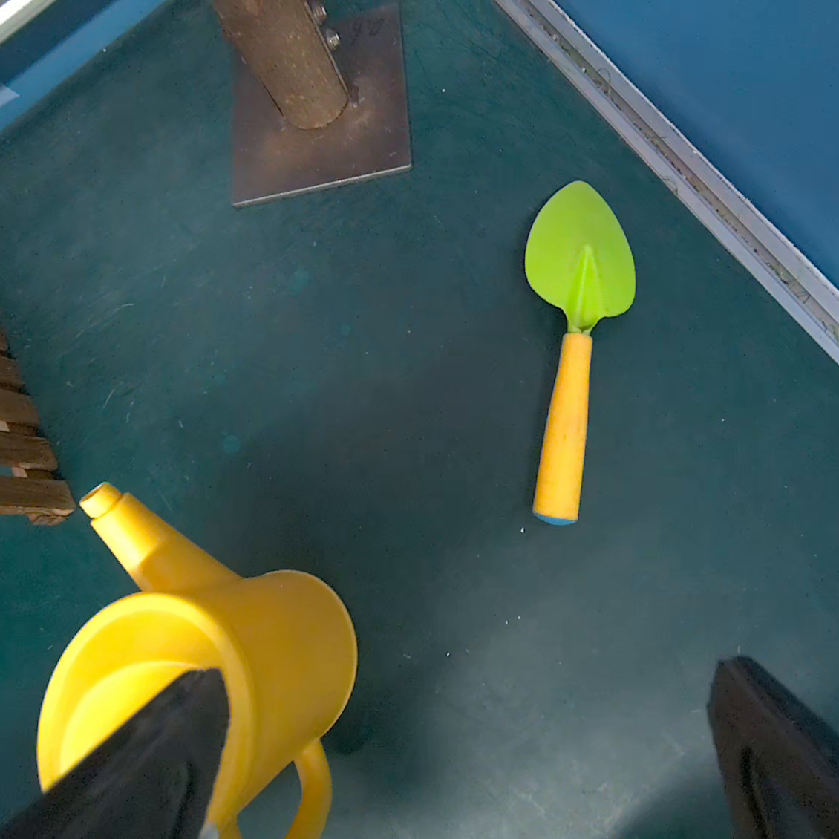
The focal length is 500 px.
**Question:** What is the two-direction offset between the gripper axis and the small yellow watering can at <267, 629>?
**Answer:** You'd move 87 millimetres left and 94 millimetres down.

